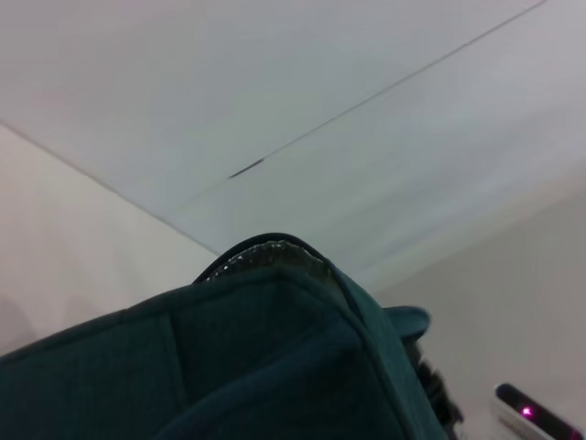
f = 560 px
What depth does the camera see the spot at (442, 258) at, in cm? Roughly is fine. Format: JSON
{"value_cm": 156}
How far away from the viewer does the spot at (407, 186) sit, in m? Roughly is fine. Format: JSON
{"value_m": 0.94}
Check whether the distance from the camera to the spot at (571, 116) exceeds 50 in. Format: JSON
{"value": false}
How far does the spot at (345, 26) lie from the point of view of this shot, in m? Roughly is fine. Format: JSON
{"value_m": 0.50}
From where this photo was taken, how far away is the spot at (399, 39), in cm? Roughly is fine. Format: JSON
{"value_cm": 55}
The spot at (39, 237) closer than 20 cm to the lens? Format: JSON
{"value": false}
